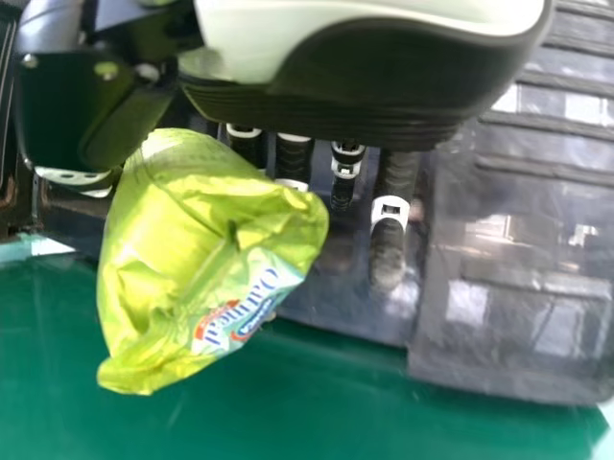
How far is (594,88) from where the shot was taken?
11.9 centimetres

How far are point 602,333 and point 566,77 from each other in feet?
0.381

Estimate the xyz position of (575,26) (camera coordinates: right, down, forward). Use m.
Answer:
(0.115, -0.081, 0.117)

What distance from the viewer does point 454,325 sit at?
0.491 ft

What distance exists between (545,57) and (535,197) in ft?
0.207

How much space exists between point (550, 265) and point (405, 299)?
7.4 centimetres

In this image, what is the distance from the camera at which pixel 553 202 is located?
0.131 metres

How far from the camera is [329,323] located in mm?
194

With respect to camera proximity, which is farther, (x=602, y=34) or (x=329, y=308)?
(x=329, y=308)

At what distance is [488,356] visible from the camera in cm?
14.2

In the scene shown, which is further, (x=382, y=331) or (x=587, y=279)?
(x=382, y=331)

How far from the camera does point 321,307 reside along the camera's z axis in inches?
7.70

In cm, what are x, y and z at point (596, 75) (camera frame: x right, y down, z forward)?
(12.2, -5.8, 11.7)

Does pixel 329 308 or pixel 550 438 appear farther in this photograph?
pixel 329 308

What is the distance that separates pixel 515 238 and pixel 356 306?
9.1cm

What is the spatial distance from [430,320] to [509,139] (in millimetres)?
90

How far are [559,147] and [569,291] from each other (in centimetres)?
6.4

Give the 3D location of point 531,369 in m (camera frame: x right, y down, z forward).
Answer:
(0.098, 0.076, 0.134)

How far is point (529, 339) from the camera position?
13.5 cm

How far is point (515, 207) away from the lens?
13.8 cm

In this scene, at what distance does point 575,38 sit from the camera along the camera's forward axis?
4.67 inches
